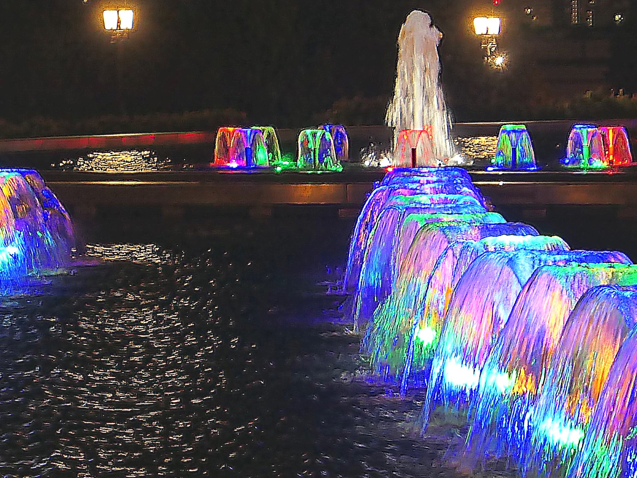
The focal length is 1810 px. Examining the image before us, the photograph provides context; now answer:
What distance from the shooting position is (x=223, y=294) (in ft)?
58.9

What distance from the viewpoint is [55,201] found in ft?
74.2

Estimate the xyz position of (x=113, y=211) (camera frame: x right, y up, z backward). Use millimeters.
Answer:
(-3129, 421, -27636)

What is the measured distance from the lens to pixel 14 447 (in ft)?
35.7

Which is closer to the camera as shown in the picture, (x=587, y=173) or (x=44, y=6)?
(x=587, y=173)

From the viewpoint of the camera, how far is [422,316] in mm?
13981

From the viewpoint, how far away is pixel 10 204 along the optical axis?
71.0 feet

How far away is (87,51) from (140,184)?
44.9 m

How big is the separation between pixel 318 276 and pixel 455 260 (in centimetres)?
572

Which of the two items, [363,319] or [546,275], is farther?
[363,319]

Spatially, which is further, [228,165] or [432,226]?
[228,165]

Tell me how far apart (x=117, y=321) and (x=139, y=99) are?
55592mm

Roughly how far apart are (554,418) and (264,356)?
4.07m

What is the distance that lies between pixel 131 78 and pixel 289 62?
27.1 ft

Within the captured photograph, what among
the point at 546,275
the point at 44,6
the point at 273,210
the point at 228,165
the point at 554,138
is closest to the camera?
the point at 546,275

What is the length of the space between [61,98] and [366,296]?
52.1m

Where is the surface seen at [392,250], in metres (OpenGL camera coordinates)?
(0.70, -0.11, -17.33)

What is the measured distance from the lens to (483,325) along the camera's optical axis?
509 inches

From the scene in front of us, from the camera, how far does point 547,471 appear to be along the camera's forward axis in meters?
10.0

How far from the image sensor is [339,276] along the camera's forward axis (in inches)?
770

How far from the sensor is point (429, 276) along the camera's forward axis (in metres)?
14.2

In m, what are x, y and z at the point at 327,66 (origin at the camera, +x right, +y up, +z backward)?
(0.38, 7.44, -79.05)

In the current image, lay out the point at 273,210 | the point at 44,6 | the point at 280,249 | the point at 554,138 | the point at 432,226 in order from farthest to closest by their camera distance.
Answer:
the point at 44,6, the point at 554,138, the point at 273,210, the point at 280,249, the point at 432,226
